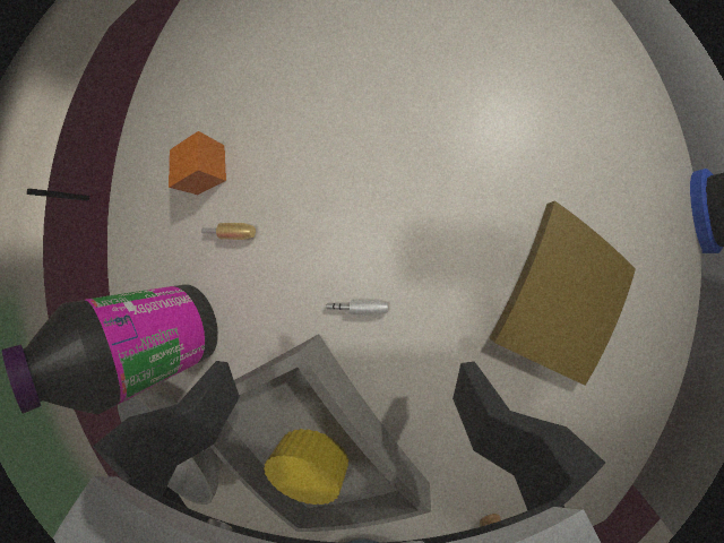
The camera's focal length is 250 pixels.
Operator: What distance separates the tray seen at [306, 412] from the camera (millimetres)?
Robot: 149mm
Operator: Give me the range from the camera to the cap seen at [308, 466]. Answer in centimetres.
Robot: 11.9cm
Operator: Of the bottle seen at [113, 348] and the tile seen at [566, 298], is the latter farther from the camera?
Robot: Yes
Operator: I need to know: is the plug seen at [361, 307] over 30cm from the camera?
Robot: No
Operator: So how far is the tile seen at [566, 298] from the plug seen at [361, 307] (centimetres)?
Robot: 12.0cm
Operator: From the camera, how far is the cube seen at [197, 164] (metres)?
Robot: 0.122m
